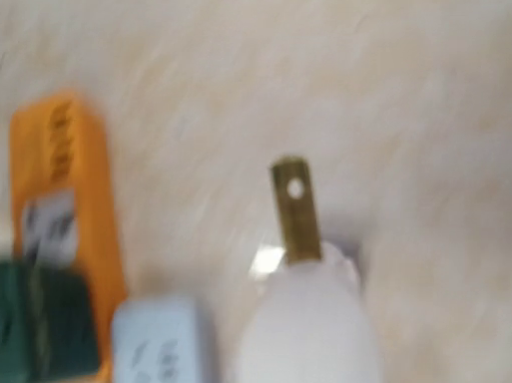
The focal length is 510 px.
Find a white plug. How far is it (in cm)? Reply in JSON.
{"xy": [164, 378], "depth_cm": 22.4}
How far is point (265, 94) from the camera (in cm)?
28.9
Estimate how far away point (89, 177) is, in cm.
26.3
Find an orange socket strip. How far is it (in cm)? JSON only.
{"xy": [60, 165], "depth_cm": 26.3}
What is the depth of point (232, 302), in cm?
25.8
